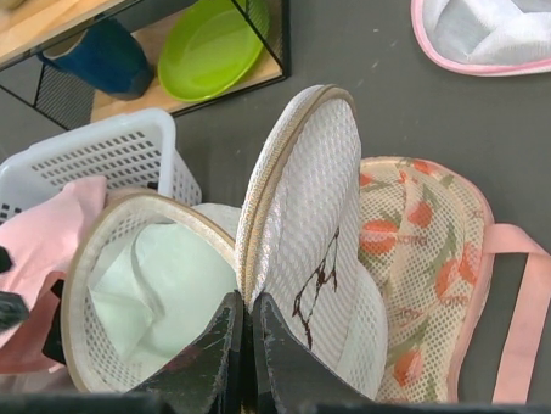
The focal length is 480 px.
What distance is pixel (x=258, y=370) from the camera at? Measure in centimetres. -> 8.5 centimeters.
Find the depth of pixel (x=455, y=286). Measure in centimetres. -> 33.9 centimeters.
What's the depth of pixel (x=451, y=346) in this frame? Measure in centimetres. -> 33.0 centimeters.
